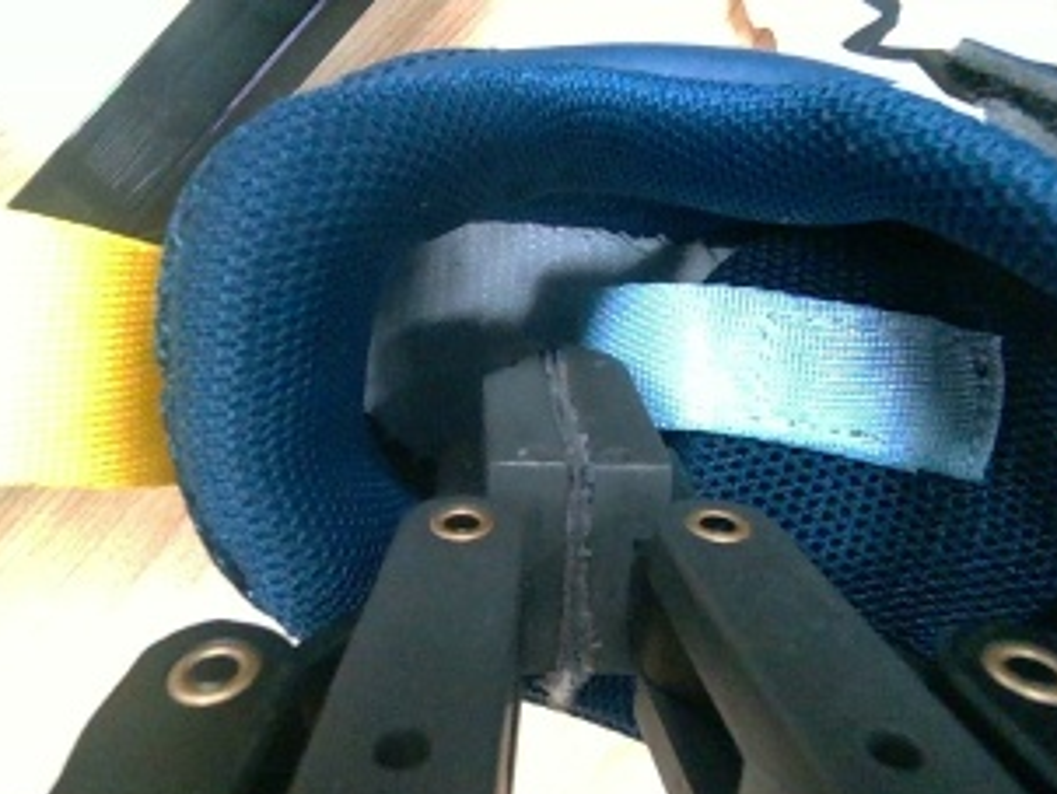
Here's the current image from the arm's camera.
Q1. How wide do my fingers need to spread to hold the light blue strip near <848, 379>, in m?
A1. 0.024 m or so.

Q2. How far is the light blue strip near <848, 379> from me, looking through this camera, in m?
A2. 0.123 m or so.

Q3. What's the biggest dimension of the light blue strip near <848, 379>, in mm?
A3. About 66 mm.

